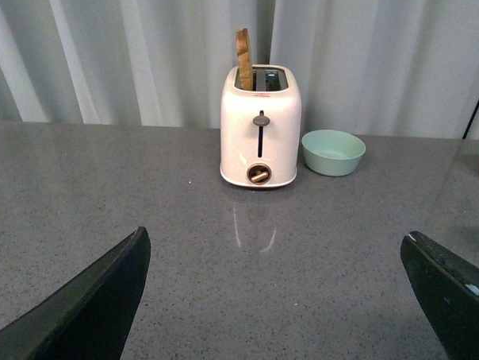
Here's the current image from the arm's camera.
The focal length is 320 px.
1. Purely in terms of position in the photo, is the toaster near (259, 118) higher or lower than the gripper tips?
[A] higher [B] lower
A
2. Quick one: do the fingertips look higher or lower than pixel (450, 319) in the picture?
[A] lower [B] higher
B
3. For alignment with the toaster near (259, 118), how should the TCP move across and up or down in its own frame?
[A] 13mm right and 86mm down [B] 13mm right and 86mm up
A
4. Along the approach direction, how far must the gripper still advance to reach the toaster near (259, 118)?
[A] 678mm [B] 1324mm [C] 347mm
C
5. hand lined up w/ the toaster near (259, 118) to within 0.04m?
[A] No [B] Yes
A
